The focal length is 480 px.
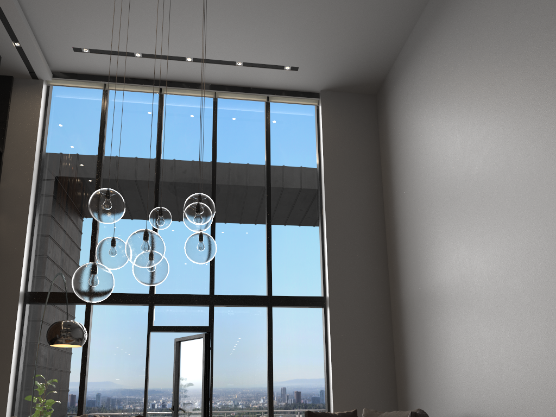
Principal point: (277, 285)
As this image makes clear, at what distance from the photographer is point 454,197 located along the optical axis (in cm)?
536

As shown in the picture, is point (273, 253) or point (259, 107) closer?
point (273, 253)

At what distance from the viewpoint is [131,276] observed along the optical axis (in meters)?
6.95

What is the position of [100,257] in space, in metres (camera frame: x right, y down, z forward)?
(-1.26, -0.20, 3.36)

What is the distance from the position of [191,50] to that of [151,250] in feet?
17.1

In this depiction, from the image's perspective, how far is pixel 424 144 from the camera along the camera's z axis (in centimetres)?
614

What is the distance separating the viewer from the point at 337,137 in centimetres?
767

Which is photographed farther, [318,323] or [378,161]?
[378,161]

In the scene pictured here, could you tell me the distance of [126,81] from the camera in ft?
24.4

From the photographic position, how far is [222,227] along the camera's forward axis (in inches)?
288

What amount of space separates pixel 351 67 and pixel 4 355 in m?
6.44

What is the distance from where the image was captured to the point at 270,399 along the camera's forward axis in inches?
265

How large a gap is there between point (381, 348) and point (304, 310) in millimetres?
1274

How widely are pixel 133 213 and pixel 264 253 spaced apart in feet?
6.80

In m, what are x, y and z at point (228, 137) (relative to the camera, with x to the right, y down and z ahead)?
(-0.80, -2.40, 7.69)

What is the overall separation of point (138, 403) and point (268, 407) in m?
1.80

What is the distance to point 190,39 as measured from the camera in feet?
21.9

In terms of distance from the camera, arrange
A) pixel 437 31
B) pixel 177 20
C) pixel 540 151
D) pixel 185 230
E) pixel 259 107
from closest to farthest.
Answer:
pixel 540 151 < pixel 437 31 < pixel 177 20 < pixel 185 230 < pixel 259 107

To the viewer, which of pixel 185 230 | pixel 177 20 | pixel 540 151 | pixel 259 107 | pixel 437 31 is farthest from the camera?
pixel 259 107

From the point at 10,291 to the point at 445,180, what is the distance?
5781 mm

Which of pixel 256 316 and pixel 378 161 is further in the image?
pixel 378 161

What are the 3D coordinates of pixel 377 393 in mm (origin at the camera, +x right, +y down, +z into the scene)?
(1428, 1548, 6811)

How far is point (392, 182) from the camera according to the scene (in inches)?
283
